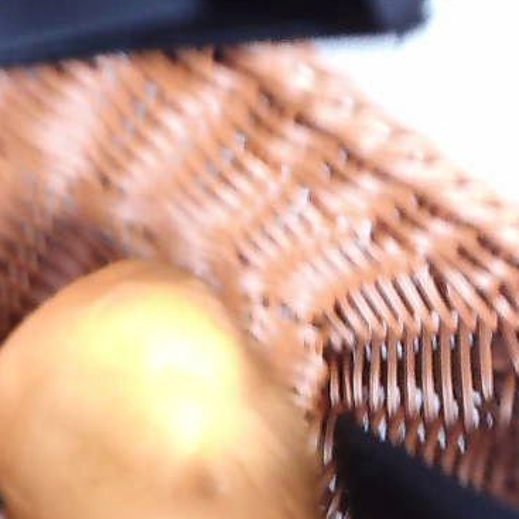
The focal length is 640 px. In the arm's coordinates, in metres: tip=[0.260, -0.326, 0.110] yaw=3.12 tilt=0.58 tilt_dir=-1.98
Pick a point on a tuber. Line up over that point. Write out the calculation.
Tuber: at (157, 450)
Where the gripper would land: (167, 437)
Gap right in the image ≈ -0.011 m
Gap up in the image ≈ 0.000 m
Image right, in the arm's axes = (cos(yaw), sin(yaw)) = (cos(3.12), sin(3.12)) = (-1.000, 0.022)
Image up, in the arm's axes = (-sin(yaw), cos(yaw)) = (-0.022, -1.000)
Move = gap right × image right + gap up × image up = -0.011 × (-1.000, 0.022) + 0.000 × (-0.022, -1.000) = (0.011, 0.000) m
Goal = tip + move = (0.260, -0.326) + (0.011, 0.000) = (0.271, -0.326) m
Length of the move = √(0.011² + 0.000²) = 0.011 m
Lined up to begin with (within 0.02 m)? 0.011 < 0.02, so yes
